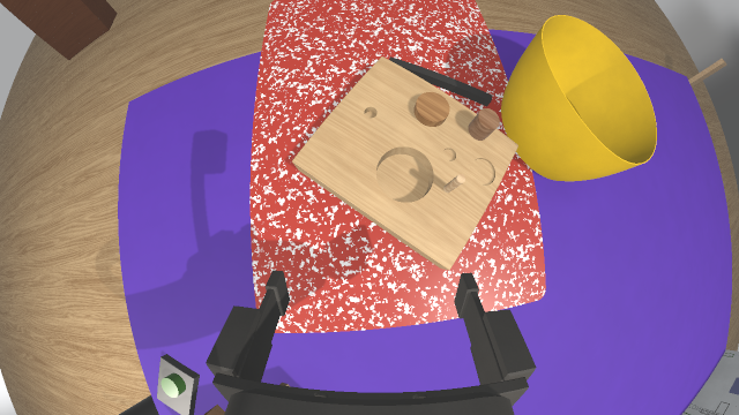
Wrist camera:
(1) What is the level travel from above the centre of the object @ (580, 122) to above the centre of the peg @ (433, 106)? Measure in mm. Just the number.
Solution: 170
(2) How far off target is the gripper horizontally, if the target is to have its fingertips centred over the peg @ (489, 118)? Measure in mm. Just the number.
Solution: 176
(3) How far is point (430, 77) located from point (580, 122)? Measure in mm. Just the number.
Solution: 170
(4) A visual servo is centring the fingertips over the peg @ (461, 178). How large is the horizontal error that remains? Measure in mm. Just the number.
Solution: 105
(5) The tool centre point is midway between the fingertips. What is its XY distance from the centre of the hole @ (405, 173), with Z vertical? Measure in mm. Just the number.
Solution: 96
